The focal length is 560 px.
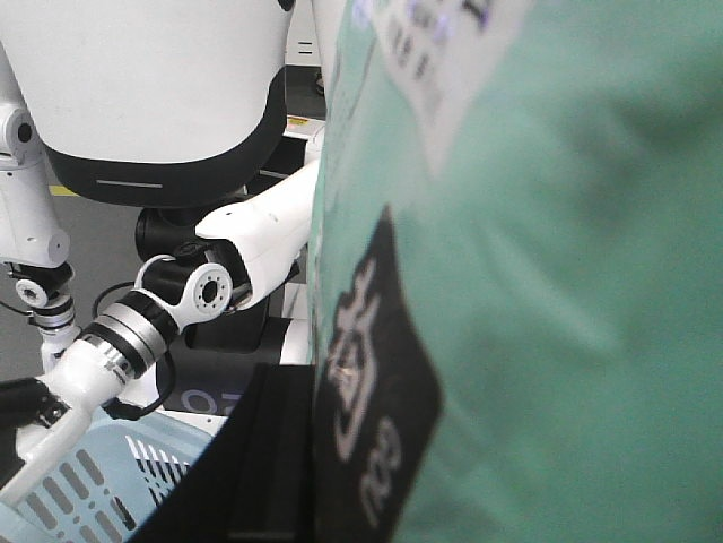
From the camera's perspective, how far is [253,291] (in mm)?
508

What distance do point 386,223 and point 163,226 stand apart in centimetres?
72.5

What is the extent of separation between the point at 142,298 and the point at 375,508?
40.8cm

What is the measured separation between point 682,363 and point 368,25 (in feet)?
0.222

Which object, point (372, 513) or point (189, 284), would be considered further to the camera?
point (189, 284)

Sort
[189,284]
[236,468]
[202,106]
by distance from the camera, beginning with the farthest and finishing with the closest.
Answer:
[202,106] → [189,284] → [236,468]

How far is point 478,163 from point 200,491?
0.058m

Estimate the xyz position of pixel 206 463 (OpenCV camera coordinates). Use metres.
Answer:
(-0.023, 0.032, 0.084)

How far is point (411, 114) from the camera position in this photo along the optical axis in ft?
0.248

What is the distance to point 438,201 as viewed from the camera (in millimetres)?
66

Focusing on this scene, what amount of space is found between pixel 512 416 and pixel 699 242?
0.024 meters

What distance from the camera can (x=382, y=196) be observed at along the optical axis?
0.267 feet

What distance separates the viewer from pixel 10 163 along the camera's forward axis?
0.720 m

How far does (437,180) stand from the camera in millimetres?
67

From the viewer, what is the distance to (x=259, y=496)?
0.078 metres

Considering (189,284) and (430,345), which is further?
(189,284)

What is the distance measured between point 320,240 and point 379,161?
0.029 metres

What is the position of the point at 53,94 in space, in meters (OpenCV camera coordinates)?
(-0.310, -0.159, 0.564)

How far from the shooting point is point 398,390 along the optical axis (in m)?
0.067

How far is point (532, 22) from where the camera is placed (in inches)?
2.25

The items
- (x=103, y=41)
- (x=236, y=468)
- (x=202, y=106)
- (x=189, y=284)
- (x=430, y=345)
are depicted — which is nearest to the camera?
(x=430, y=345)

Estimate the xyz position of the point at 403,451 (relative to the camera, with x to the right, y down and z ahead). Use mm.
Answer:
(5, 23, 66)
